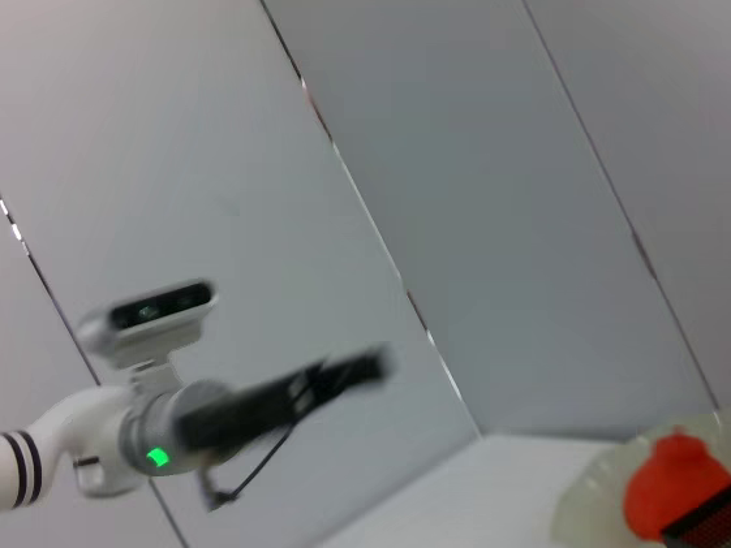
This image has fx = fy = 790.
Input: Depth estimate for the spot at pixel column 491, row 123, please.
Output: 810 millimeters.
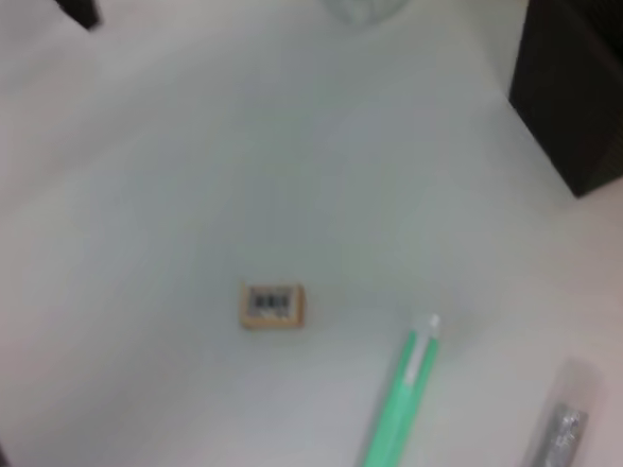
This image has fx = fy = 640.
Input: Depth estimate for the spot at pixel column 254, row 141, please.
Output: 387 millimeters.
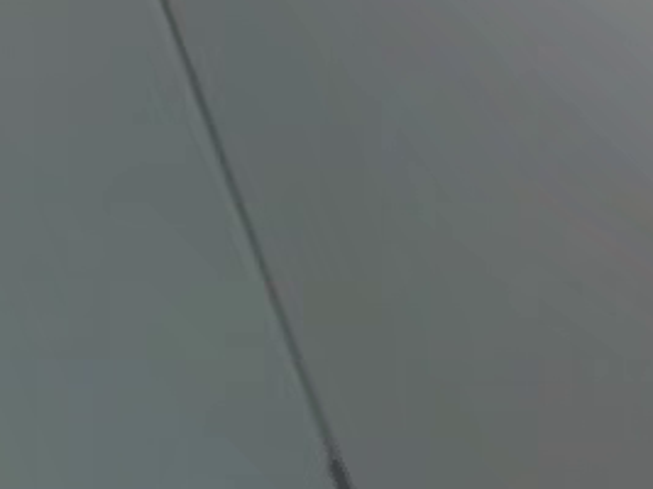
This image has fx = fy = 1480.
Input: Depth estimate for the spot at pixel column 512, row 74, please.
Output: 445 millimeters.
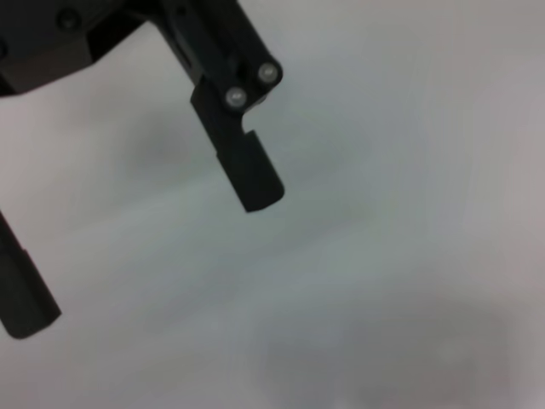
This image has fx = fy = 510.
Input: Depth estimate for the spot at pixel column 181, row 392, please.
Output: 201 millimeters.
